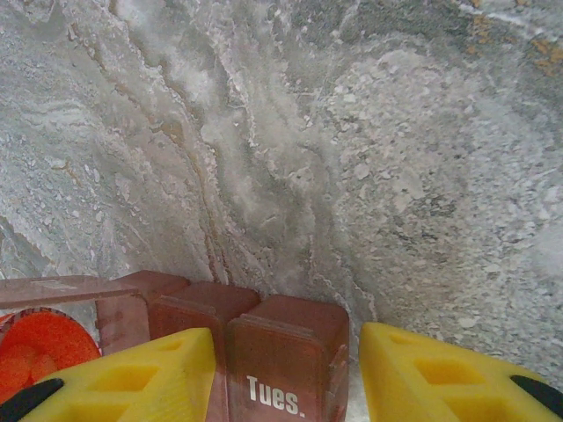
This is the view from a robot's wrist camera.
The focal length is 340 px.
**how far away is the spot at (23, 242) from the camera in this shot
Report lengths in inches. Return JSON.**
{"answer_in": 6.8}

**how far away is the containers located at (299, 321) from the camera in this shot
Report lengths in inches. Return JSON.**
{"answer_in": 3.4}

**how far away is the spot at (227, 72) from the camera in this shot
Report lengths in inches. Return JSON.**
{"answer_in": 4.1}

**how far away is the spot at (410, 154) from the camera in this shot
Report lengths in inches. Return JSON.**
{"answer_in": 3.3}

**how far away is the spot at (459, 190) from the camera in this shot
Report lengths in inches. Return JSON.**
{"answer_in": 3.2}

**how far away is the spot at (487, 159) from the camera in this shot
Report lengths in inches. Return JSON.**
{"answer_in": 3.0}

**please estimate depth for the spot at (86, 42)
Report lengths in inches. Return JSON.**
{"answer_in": 5.1}

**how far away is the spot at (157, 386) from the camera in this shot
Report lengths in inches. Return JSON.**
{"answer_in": 2.4}

